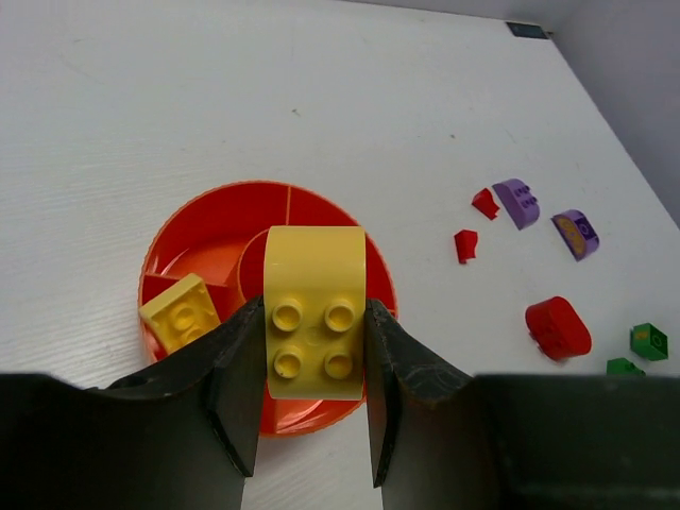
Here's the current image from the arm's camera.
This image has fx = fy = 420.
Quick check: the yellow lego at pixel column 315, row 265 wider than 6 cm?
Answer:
No.
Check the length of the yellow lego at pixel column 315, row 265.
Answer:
5.8 cm.
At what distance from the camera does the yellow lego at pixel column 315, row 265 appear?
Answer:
13.1 cm.
